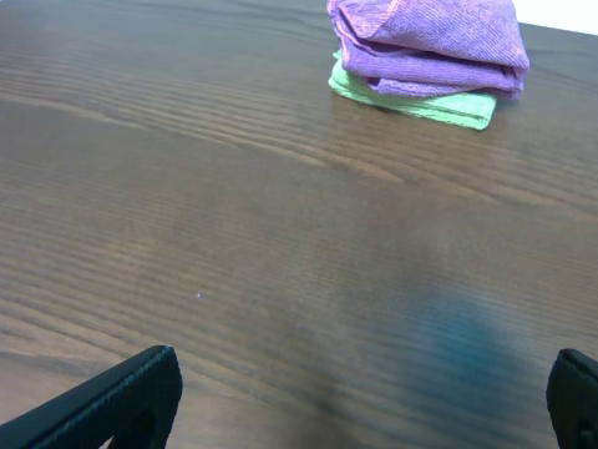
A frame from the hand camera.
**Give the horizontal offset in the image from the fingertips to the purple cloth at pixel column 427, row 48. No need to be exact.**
Looks like 5 centimetres to the right.

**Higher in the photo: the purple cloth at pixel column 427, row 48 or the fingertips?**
The purple cloth at pixel column 427, row 48 is higher in the photo.

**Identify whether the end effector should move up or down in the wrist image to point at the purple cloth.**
Up, toward the purple cloth.

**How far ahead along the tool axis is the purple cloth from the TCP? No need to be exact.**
About 26 centimetres, forward only.

